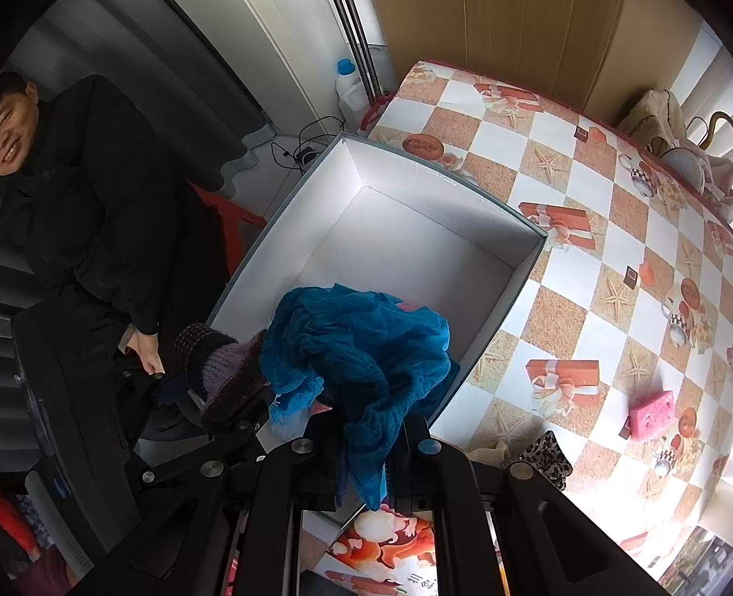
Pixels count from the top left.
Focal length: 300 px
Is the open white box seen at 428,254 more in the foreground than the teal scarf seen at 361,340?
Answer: no
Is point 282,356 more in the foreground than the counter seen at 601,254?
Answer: yes
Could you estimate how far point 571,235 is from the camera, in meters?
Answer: That's 0.275 m.
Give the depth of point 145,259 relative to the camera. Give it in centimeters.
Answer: The camera is 42.8 cm from point 145,259.
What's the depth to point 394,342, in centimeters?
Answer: That's 10.5 cm.
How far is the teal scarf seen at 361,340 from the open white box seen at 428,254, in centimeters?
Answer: Close to 22.1 cm.
